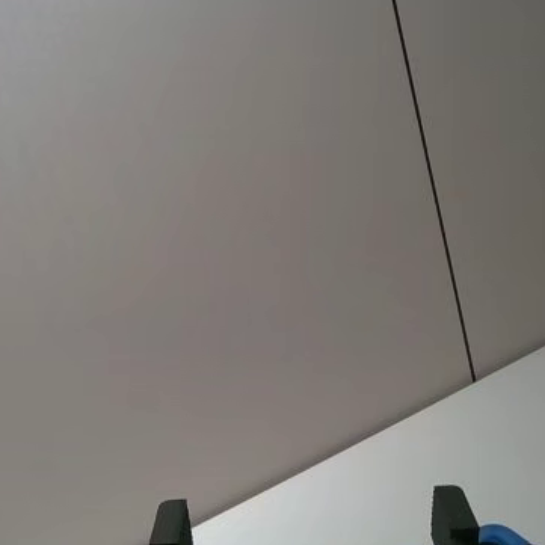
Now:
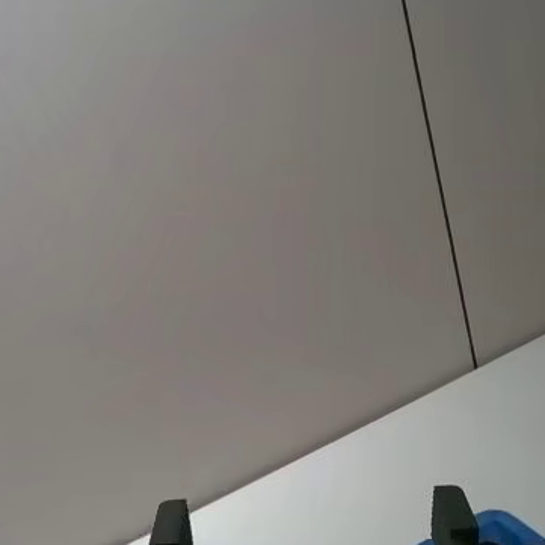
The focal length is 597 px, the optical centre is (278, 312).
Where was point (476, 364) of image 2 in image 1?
[474, 377]
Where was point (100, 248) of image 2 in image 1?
[104, 266]
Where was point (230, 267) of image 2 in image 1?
[232, 284]
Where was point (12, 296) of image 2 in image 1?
[18, 314]
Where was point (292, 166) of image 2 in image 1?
[292, 184]
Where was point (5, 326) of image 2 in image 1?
[11, 344]
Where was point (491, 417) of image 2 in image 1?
[491, 430]
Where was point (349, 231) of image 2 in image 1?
[349, 247]
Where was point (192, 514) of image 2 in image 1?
[195, 527]
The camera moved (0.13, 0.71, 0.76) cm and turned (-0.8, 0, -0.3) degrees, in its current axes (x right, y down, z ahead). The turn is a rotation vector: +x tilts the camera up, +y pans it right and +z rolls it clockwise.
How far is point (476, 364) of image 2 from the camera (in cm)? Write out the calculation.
Same point in image 1: (474, 377)
Lens distortion: small
Without the rotation = (474, 377) rotated by (0.8, 0, 0.3) degrees = (473, 370)
Parallax in y = 370 − 364 = 6 px, too small to triangulate
Depth ≈ 69.0 cm
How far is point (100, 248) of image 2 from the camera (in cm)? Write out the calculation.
Same point in image 1: (104, 266)
Lens distortion: small
Without the rotation = (104, 266) rotated by (0.8, 0, 0.3) degrees = (104, 257)
Parallax in y = 257 − 248 = 9 px, too small to triangulate
Depth ≈ 50.3 cm
